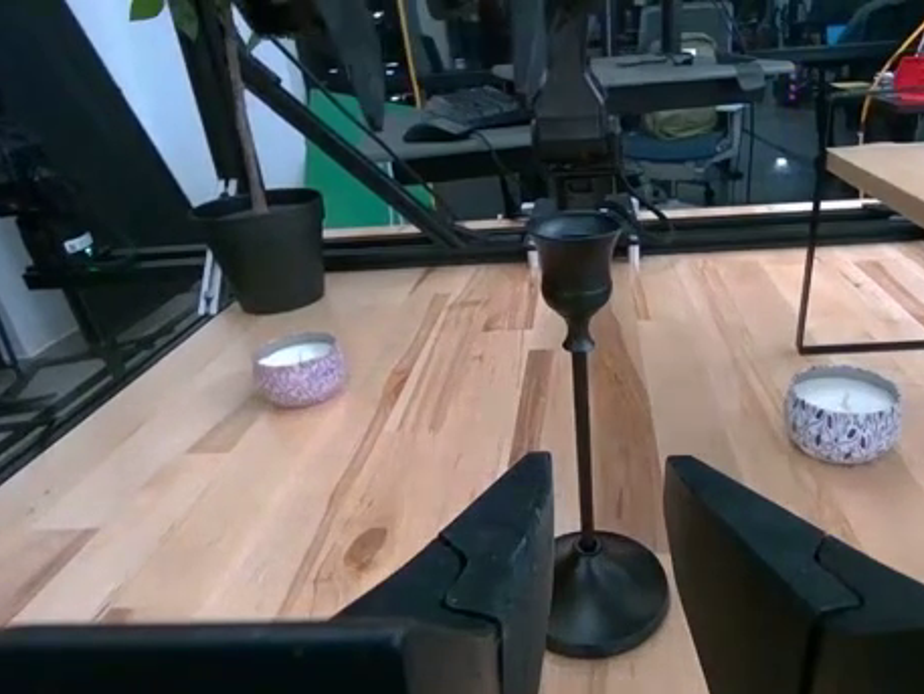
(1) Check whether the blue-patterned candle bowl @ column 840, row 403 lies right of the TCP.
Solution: Yes.
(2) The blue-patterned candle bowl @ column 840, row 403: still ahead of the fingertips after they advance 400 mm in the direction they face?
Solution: No.
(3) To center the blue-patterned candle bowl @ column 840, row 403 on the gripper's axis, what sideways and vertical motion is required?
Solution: 147 mm to the right / 94 mm down.
